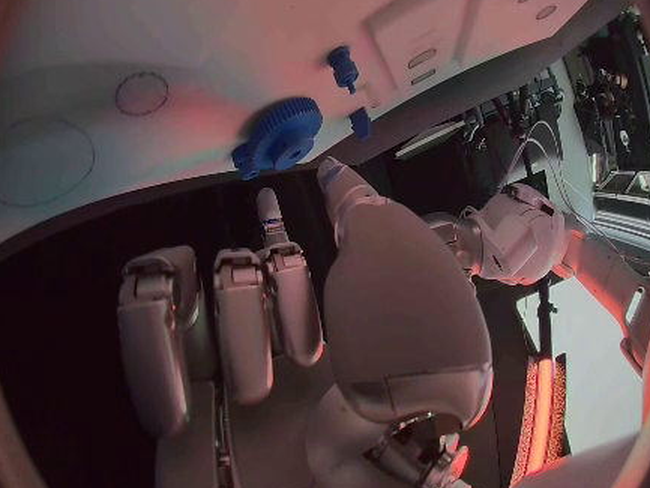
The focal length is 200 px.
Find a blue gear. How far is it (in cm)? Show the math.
Position in the image: (285, 135)
Edge pixels: (242, 177), (316, 103)
Size in pixels = sqrt((316 - 242)**2 + (177 - 103)**2) = 105 px
Real size ~ 7.7 cm
Depth = focal length * real size / size in pixels = 200 * 7.7 / 105 = 14.7 cm
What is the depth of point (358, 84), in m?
0.14
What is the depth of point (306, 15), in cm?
6.6
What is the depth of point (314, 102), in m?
0.14
